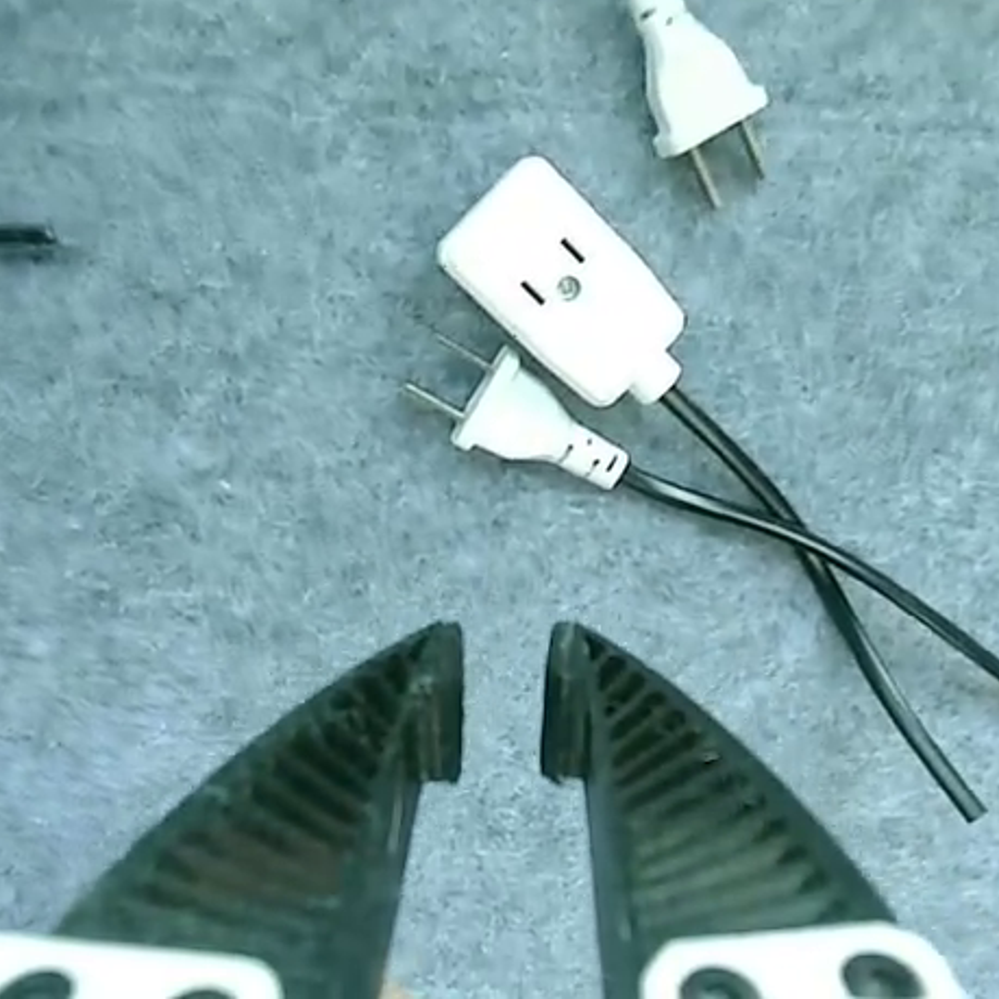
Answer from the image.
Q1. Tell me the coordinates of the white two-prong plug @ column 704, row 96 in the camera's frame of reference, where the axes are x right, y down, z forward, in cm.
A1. (3.4, -8.0, 20.5)

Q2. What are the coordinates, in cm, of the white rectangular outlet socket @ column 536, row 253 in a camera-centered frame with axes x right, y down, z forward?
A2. (0.0, -4.6, 20.0)

